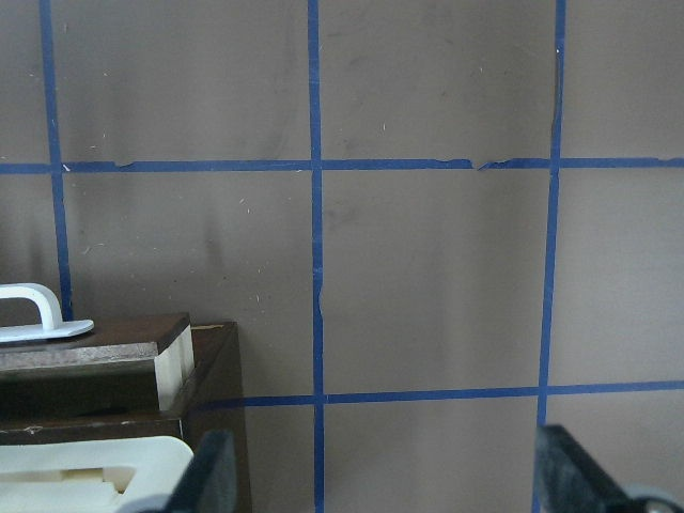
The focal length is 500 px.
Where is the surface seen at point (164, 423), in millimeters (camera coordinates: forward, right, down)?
(288, -104, 96)

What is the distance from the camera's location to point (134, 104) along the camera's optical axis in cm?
45.9

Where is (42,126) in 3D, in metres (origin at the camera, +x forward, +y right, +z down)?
(0.457, -0.278, -0.122)

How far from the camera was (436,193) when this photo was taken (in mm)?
489

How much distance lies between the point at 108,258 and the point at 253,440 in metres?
0.23

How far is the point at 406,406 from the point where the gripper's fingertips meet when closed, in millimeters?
374

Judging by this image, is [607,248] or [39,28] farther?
[607,248]

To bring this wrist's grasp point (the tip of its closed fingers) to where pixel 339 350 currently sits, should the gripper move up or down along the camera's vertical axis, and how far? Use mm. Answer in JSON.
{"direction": "down", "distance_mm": 35}

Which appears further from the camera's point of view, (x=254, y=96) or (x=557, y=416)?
(x=557, y=416)

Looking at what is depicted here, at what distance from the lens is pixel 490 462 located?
53.3 cm

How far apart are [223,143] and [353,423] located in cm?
31.0

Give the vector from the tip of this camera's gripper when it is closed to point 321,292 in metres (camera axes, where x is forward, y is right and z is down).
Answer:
(0.335, -0.034, -0.024)

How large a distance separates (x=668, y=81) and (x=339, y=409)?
1.530 ft

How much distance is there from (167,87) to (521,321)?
0.42 meters

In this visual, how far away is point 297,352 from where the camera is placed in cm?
50.2

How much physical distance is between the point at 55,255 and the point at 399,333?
34.4 centimetres

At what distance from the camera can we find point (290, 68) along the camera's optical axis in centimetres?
46.4

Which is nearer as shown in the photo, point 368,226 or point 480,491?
point 368,226

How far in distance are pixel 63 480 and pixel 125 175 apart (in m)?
0.28

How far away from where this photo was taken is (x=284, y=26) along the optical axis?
1.503 ft

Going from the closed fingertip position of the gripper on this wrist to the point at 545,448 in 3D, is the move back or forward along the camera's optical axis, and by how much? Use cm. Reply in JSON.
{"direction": "back", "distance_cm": 2.4}

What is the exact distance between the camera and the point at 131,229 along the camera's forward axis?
47.5cm

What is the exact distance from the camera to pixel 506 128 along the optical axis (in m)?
0.48

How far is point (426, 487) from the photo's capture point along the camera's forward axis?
532mm

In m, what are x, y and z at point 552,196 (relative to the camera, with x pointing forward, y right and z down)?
(0.497, 0.209, -0.063)
